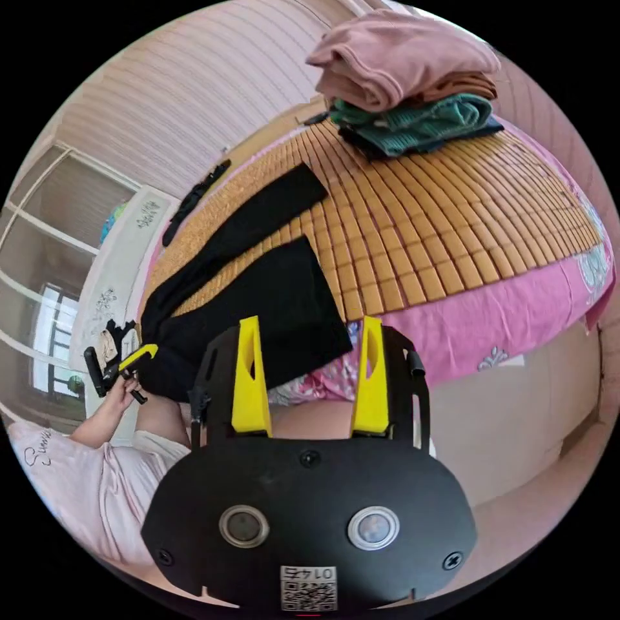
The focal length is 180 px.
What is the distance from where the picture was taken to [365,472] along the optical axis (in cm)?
3.9

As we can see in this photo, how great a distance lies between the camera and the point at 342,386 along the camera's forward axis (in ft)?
0.681

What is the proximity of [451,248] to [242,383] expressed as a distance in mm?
239

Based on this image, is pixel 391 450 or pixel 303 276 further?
pixel 303 276

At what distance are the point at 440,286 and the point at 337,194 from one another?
0.779 feet

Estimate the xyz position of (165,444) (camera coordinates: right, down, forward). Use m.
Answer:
(-0.397, 0.355, 0.334)

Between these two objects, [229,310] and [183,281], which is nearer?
[229,310]

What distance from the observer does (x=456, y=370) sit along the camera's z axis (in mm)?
155

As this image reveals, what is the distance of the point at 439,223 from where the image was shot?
177mm

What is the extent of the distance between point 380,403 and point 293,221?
0.333 metres

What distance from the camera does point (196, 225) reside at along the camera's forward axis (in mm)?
706

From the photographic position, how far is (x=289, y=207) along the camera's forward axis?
1.080ft

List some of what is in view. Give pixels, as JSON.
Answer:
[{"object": "pink sheet", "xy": [504, 316]}]

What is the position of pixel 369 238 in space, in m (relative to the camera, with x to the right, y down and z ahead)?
(0.081, -0.104, 0.226)

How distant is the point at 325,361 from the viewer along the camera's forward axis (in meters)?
0.215

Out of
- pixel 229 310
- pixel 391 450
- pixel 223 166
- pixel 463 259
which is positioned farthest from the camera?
pixel 223 166

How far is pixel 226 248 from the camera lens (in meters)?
0.394

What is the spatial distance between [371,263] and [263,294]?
6.75 inches
